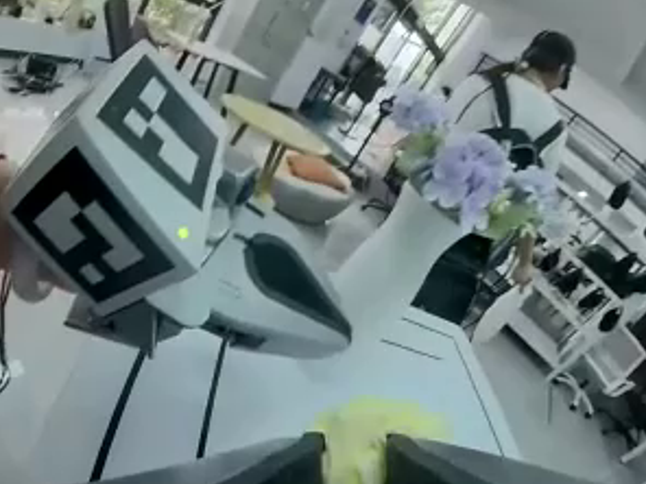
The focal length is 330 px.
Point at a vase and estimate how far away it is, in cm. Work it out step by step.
Position in the image: (380, 277)
Edge pixels: (361, 247), (417, 291)
Span in pixels = sqrt((417 - 361)**2 + (291 - 247)**2) = 71 px
Actual span ~ 7.4 cm
Distance from the camera = focal length * actual span / span in pixels = 330 * 7.4 / 71 = 34.4 cm
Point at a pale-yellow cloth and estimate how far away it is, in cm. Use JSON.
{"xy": [356, 432], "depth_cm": 10.6}
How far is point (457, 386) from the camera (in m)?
0.53
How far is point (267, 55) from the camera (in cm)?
356.2
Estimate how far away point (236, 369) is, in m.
0.34
